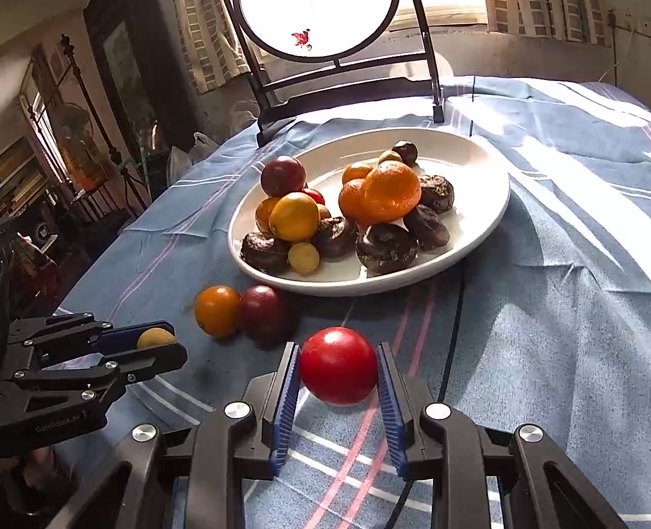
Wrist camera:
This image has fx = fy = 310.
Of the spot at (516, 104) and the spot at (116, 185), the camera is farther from the spot at (116, 185).
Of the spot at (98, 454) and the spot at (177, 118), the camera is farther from the spot at (177, 118).
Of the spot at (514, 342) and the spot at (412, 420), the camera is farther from the spot at (514, 342).
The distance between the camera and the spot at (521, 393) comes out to 4.7 inches.
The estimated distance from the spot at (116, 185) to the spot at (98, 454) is 103.6 inches.
